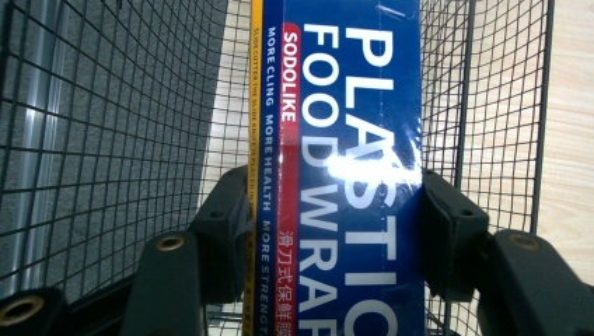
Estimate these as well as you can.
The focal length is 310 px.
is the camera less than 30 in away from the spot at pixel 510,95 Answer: yes
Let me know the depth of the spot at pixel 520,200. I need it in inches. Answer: 12.9 in
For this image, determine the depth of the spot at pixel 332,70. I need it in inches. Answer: 3.4 in
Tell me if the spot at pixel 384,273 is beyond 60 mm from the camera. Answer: yes
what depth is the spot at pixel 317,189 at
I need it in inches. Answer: 3.3 in
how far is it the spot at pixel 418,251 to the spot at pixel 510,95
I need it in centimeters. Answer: 30.5 cm
